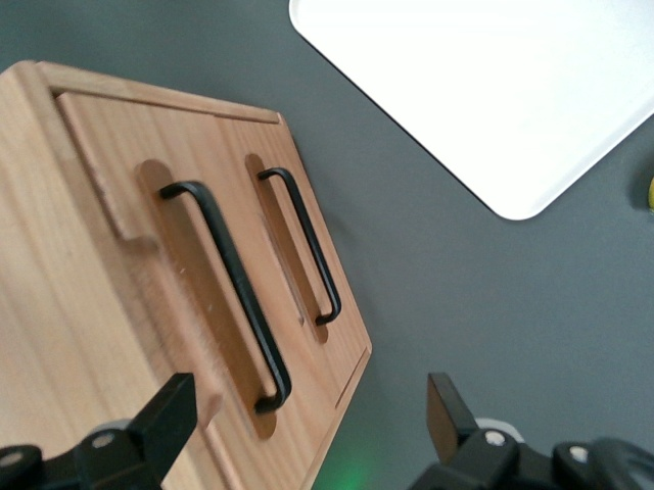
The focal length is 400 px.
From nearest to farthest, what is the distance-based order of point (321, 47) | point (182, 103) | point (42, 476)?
point (42, 476) < point (182, 103) < point (321, 47)

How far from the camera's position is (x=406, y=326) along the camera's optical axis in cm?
52.6

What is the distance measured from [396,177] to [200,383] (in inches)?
13.08

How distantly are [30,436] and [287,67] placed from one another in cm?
44.6

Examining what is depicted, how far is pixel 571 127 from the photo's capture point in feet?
1.342

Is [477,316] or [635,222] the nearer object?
[635,222]

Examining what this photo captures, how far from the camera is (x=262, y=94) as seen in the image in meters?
0.508

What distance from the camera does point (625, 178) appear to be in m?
0.407

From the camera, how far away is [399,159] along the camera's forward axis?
0.476 meters

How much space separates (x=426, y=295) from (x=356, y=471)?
31.7cm

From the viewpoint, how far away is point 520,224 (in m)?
0.450

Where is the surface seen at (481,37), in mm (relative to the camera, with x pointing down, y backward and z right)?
(-222, -415, 160)

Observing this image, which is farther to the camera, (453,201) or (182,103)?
(453,201)

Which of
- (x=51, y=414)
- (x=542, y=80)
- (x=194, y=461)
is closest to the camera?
(x=194, y=461)

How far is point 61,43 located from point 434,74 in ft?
1.808

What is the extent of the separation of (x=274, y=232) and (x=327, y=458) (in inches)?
16.67

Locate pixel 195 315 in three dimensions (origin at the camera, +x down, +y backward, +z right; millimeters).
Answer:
(46, -254, -88)

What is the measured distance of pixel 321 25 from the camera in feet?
1.512

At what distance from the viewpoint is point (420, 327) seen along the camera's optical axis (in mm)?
519

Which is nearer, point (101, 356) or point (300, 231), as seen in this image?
point (101, 356)

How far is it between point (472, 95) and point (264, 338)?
13.65 inches

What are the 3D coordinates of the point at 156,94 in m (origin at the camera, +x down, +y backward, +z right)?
(-0.114, -0.294, -0.132)

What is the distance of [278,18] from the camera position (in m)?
0.478
